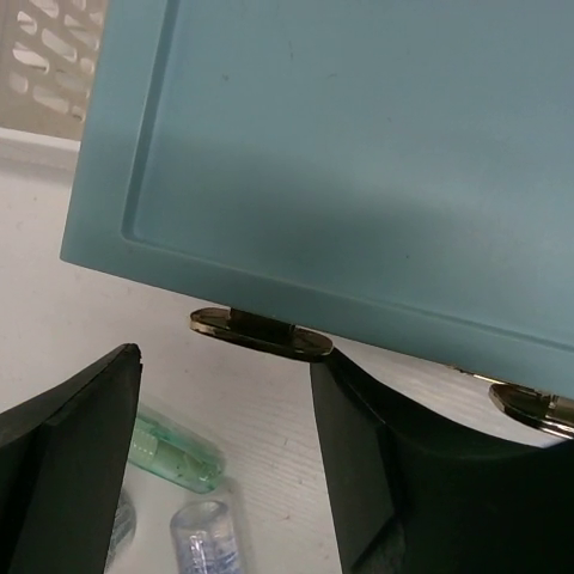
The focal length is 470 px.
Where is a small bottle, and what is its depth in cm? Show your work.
Location: (165, 449)
Endpoints: (163, 477), (187, 429)
Apparent span = sqrt((187 - 163)^2 + (477 - 429)^2) = 54 px
Actual span ≈ 2.8 cm
Depth = focal length * actual span / apparent span = 470 * 2.8 / 54 = 24.4 cm
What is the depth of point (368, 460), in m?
0.08
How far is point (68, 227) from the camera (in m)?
0.10
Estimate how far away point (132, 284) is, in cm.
26.2
